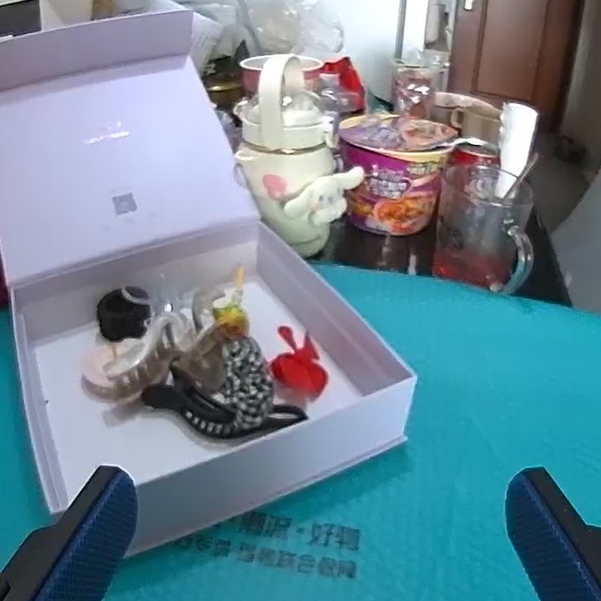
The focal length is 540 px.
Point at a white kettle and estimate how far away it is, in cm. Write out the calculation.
Position in the image: (291, 174)
Edges: (244, 179), (336, 134)
Size in pixels = √((336 − 244)² + (179 − 134)²) = 102 px
Real size ≈ 9.1 cm
Depth = focal length × real size / size in pixels = 540 × 9.1 / 102 = 48.2 cm
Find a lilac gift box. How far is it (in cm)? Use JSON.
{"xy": [112, 174], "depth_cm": 42.6}
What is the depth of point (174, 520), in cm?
27.1
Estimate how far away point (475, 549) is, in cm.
28.2
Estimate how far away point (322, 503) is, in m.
0.307
